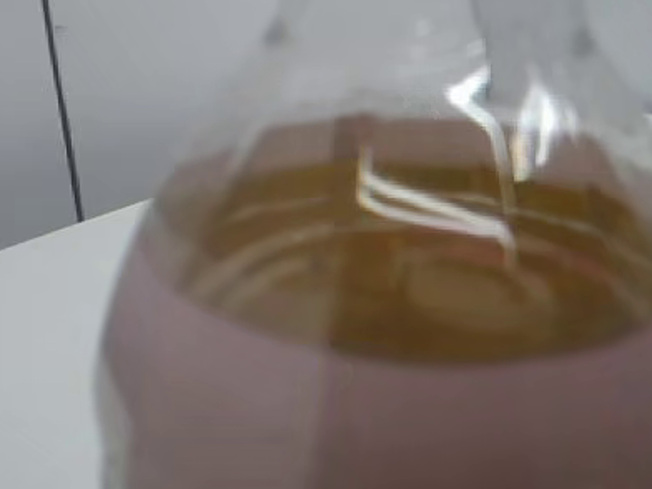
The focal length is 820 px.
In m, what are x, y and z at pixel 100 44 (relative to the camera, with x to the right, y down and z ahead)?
(-0.141, -0.126, 0.531)

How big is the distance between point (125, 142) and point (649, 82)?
0.428 meters

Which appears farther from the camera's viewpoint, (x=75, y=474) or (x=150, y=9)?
(x=150, y=9)

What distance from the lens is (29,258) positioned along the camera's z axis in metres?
0.458

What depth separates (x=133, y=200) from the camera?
0.583m

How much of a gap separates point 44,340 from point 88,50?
221 mm

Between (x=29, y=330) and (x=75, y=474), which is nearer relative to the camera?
(x=75, y=474)

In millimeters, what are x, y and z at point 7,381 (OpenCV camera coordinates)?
(-132, 57, 353)

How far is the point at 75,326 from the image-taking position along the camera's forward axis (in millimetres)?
392

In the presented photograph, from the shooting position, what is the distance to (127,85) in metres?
0.552

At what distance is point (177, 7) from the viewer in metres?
0.555

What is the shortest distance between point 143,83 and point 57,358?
247mm

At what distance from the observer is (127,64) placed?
54.7cm

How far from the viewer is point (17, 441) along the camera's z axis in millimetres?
318

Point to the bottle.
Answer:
(421,428)

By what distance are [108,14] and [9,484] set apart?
327 mm

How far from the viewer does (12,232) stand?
533 millimetres
